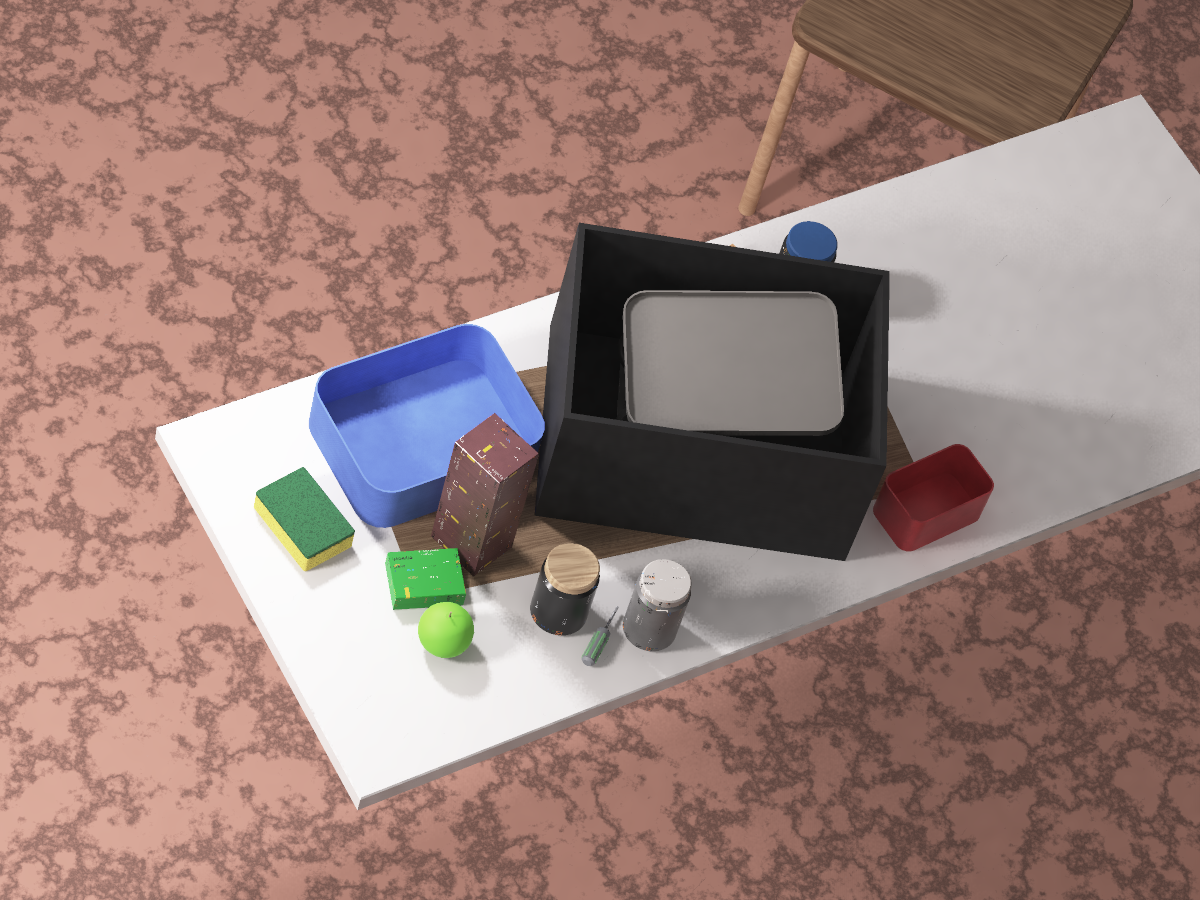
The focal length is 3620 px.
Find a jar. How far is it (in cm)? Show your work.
Position in the image: (657, 605)
Edge pixels: (631, 596), (683, 614)
Size in the image = √((683 − 631)² + (614 − 596)²) = 55 px
Actual size ≈ 6.7 cm
Depth = focal length × actual size ÷ size in the image = 3620 × 6.7 ÷ 55 = 441.0 cm
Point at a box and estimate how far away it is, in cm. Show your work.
Position in the image: (484, 493)
Edge pixels: (444, 483), (523, 506)
Size in the image = √((523 − 444)² + (506 − 483)²) = 82 px
Actual size ≈ 10.2 cm
Depth = focal length × actual size ÷ size in the image = 3620 × 10.2 ÷ 82 = 450.3 cm
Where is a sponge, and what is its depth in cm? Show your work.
Position in the image: (304, 519)
Edge pixels: (274, 481), (333, 556)
Size in the image = √((333 − 274)² + (556 − 481)²) = 95 px
Actual size ≈ 12.1 cm
Depth = focal length × actual size ÷ size in the image = 3620 × 12.1 ÷ 95 = 461.1 cm
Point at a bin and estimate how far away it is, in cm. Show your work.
Position in the image: (414, 418)
Edge pixels: (331, 468), (512, 366)
Size in the image = √((512 − 331)² + (468 − 366)²) = 208 px
Actual size ≈ 27.0 cm
Depth = focal length × actual size ÷ size in the image = 3620 × 27.0 ÷ 208 = 469.9 cm
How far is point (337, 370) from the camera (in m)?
4.524
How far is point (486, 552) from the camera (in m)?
4.448
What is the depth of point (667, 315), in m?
4.536
